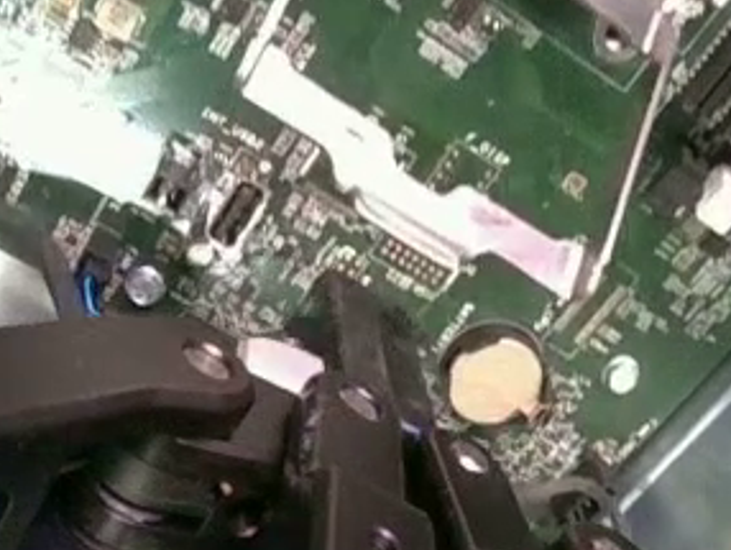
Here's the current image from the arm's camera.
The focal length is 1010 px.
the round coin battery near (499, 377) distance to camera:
21.3 centimetres
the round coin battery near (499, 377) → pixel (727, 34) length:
7.7 centimetres
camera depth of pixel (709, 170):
19.3 centimetres
